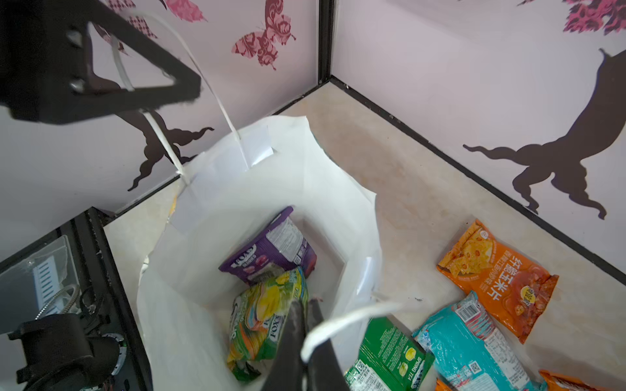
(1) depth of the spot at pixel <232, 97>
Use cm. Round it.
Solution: 59 cm or so.
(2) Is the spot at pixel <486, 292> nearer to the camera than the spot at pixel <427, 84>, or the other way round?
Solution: It looks like the spot at pixel <486, 292> is nearer.
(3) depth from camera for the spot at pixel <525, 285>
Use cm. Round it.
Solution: I'd estimate 37 cm.
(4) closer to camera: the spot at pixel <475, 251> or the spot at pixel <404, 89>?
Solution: Looks like the spot at pixel <475, 251>.
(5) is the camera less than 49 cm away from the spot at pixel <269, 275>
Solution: yes
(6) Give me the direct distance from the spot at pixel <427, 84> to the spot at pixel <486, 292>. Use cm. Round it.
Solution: About 42 cm apart.
